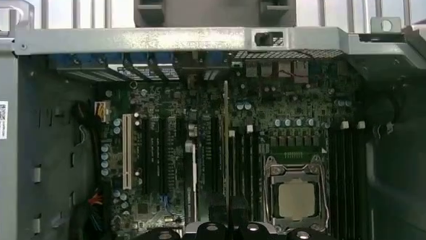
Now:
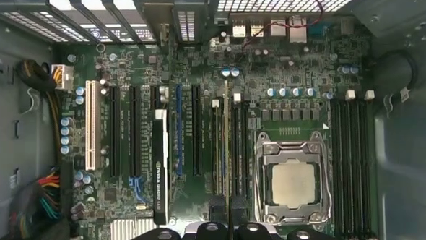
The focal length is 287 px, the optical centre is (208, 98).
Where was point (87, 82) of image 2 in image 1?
[124, 115]
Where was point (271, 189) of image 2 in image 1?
[277, 204]
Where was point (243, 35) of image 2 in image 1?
[255, 75]
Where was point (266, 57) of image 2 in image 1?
[273, 92]
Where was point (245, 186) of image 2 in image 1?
[255, 201]
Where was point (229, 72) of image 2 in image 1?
[243, 106]
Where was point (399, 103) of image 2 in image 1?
[385, 133]
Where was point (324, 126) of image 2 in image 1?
[323, 151]
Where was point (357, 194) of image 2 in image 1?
[350, 208]
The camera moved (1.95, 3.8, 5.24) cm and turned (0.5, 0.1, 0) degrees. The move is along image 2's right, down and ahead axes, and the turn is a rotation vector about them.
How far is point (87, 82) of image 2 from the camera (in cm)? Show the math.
In image 1: (124, 115)
Lens distortion: small
With the camera's turn undone = (124, 115) rotated by (-0.5, -0.1, 0) degrees = (123, 118)
Disparity in x = 123 - 87 = 36 px
Pixels from centre = 123 - 208 = -85 px
Depth = (focal length · move right - pixels from centre · move ahead) / disparity = (287 · 1.95 - (-85) · 5.24) / 36 = (559.65 - (-445.4)) / 36 = 1005.05 / 36 = 27.9 cm
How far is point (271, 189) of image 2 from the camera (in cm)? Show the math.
In image 1: (277, 204)
Lens distortion: small
With the camera's turn undone = (277, 204) rotated by (-0.5, -0.1, 0) degrees = (277, 207)
Disparity in y = 207 - 189 = 18 px
Pixels from centre = 207 - 98 = 109 px
Depth = (focal length · move down - pixels from centre · move ahead) / disparity = (287 · 3.8 - 109 · 5.24) / 18 = (1090.6 - 571.16) / 18 = 519.44 / 18 = 28.9 cm
